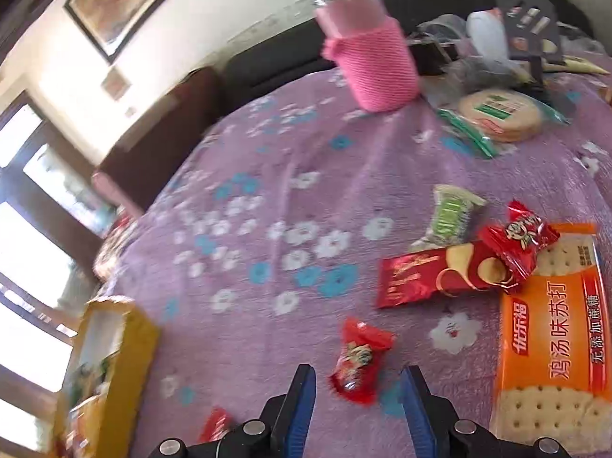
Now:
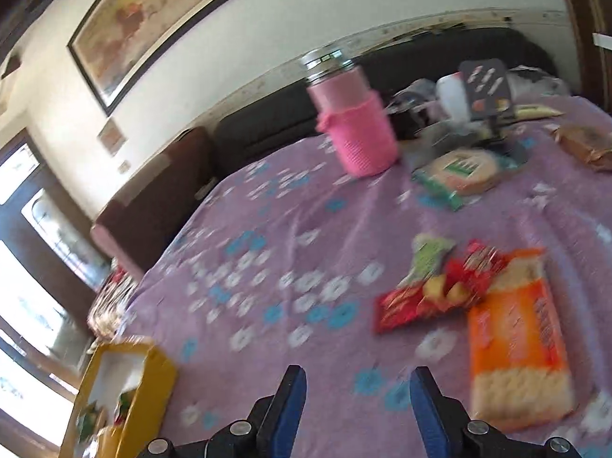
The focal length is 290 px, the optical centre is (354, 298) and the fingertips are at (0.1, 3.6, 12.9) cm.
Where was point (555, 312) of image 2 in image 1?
[606, 314]
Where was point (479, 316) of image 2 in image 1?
[515, 306]
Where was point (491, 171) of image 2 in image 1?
[533, 118]
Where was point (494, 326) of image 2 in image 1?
[534, 323]
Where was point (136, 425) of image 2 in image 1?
[115, 395]
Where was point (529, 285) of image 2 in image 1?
[581, 272]
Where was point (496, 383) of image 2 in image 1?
[527, 402]
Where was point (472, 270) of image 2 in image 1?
[512, 242]
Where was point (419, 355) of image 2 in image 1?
[430, 345]
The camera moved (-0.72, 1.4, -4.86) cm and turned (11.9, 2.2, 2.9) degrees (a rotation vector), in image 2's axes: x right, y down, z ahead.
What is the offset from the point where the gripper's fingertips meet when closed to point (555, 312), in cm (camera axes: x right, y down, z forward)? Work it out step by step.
In image 1: (606, 314)
Lens distortion: noticeable, but triangulation still works here
With the camera's turn undone = (606, 314) rotated by (-11.9, -2.2, -2.9) degrees = (596, 362)
Disparity in y = 362 - 312 = 50 px
Pixels from centre = 362 - 298 = 64 px
Depth = (focal length * move down - pixels from centre * move ahead) / disparity = (290 * 1.4 - 64 * (-4.86)) / 50 = (406 - (-311.04)) / 50 = 717.04 / 50 = 14.3 cm
Right of the camera: about 12.0 cm
Down from the camera: about 0.8 cm
Offset = (right, down, depth) - fingertips = (12.0, 0.8, 14.3) - (0.1, 3.6, 12.9) = (11.9, -2.8, 1.4) cm
Would the fingertips close on that exact spot? no
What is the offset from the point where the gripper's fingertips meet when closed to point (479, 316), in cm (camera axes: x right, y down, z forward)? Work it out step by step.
In image 1: (515, 306)
Lens distortion: noticeable, but triangulation still works here
With the camera's turn undone = (515, 306) rotated by (-11.9, -2.2, -2.9) degrees = (506, 359)
Disparity in y = 359 - 316 = 43 px
Pixels from centre = 359 - 298 = 61 px
Depth = (focal length * move down - pixels from centre * move ahead) / disparity = (290 * 1.4 - 61 * (-4.86)) / 43 = (406 - (-296.46)) / 43 = 702.46 / 43 = 16.3 cm
Right of the camera: about 7.5 cm
Down from the camera: about 1.1 cm
Offset = (right, down, depth) - fingertips = (7.5, 1.1, 16.3) - (0.1, 3.6, 12.9) = (7.4, -2.5, 3.4) cm
Would the fingertips close on that exact spot? no
